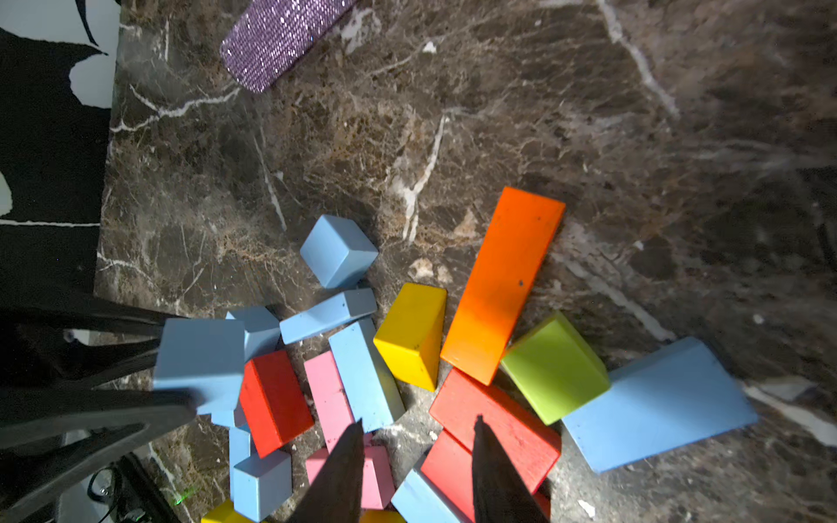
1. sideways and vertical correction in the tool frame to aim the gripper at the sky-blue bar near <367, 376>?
left 3.0 centimetres, down 4.8 centimetres
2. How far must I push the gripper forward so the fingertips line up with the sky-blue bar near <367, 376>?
about 7.1 centimetres
